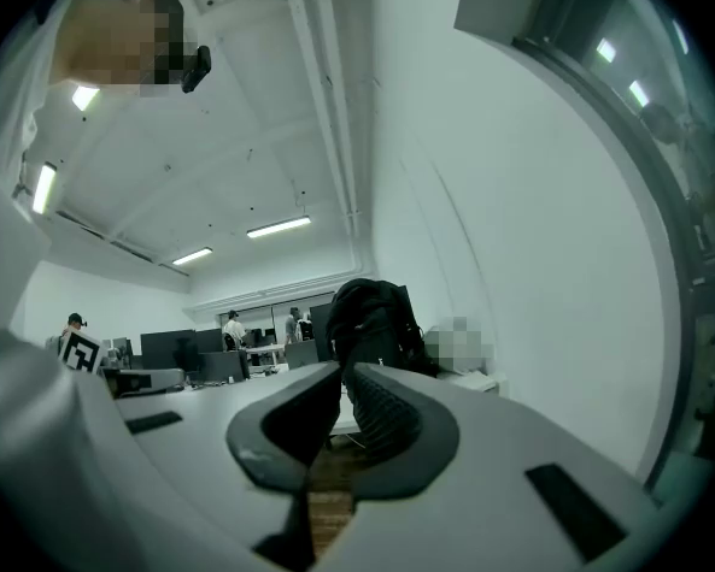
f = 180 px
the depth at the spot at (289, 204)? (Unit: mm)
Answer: Its depth is about 3056 millimetres.
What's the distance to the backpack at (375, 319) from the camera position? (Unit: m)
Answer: I'd say 0.584 metres.
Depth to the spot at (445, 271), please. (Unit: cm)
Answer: Maybe 93.4 centimetres.
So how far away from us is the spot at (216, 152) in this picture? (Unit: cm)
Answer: Approximately 162.3 centimetres.
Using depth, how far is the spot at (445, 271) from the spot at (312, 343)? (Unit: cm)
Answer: Estimated: 90.5 centimetres.
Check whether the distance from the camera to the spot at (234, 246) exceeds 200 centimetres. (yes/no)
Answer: Yes
